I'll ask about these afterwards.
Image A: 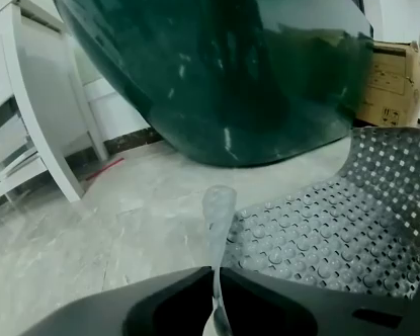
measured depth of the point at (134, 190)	445 millimetres.
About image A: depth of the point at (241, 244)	230 millimetres.
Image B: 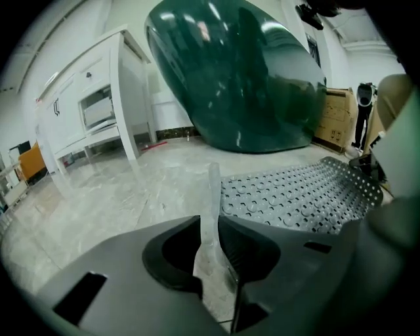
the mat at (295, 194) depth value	201 millimetres.
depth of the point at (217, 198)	226 millimetres.
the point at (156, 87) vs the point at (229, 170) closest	The point at (229, 170).
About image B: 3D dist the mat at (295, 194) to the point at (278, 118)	303 millimetres.
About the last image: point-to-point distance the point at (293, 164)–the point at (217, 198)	368 millimetres.
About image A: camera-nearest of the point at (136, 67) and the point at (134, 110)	The point at (136, 67).
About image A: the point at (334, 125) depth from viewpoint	463 millimetres.
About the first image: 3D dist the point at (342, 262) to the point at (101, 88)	1098 millimetres.
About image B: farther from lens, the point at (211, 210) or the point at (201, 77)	The point at (201, 77).
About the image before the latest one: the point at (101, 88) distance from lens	691 millimetres.
